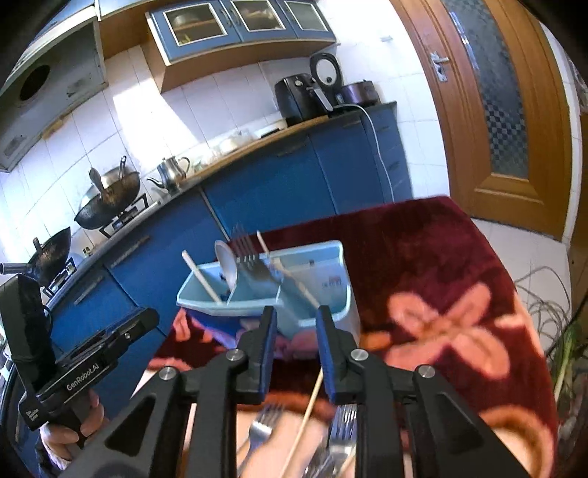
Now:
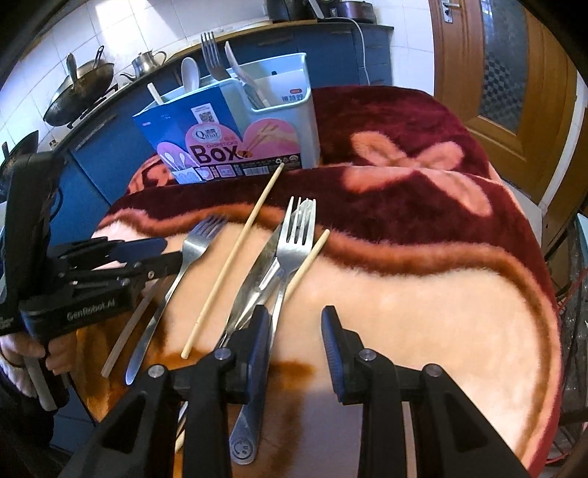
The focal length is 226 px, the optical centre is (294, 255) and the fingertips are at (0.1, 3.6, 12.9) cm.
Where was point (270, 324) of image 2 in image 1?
out of view
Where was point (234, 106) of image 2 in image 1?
[281, 318]
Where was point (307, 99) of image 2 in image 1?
[350, 304]
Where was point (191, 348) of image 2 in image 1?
out of view
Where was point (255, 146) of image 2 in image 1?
[304, 346]
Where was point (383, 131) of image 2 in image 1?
[416, 290]
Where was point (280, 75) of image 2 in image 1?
[318, 266]
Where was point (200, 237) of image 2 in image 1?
[265, 425]
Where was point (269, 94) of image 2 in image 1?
[310, 284]
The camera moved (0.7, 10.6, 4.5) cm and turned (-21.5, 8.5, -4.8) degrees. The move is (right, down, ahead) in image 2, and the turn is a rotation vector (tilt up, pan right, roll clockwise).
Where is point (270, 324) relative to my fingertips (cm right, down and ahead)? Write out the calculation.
Match in image 1: out of view, so can't triangulate
Depth ≈ 11.9 cm
Right of the camera ≈ -1.3 cm
Down from the camera ≈ 3.8 cm
From the fingertips = (right, down, depth) − fingertips = (-1.3, 3.8, 11.9) − (0.1, 3.6, 12.9) = (-1.4, 0.2, -1.0) cm
Between the fingers? yes
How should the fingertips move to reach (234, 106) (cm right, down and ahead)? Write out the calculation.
Match in image 1: (281, 318)
Lens distortion: too large to triangulate
Depth ≈ 15.0 cm
Right of the camera ≈ -4.9 cm
Down from the camera ≈ -12.1 cm
From the fingertips = (right, down, depth) − fingertips = (-4.9, -12.1, 15.0) − (0.1, 3.6, 12.9) = (-5.0, -15.7, 2.1) cm
Between the fingers? no
